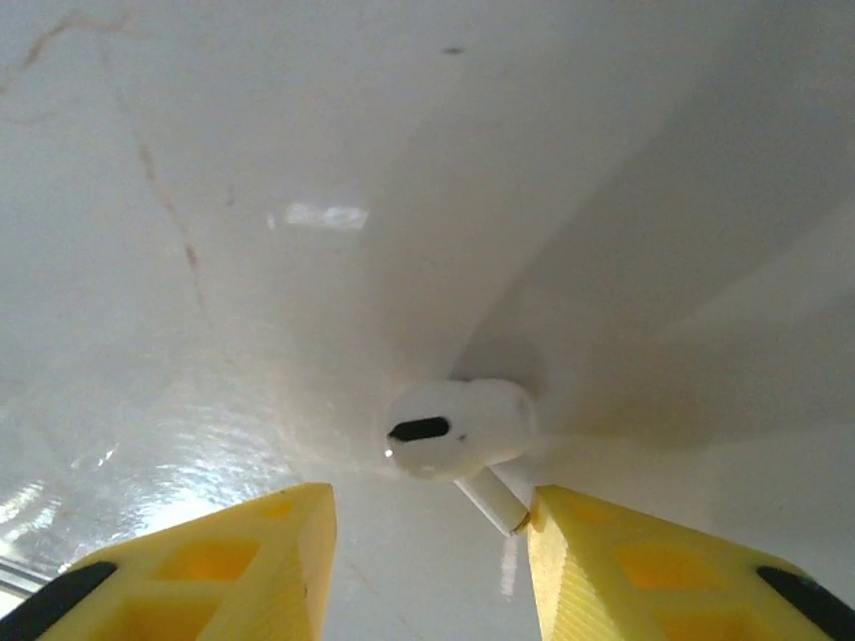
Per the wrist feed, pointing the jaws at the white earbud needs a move up.
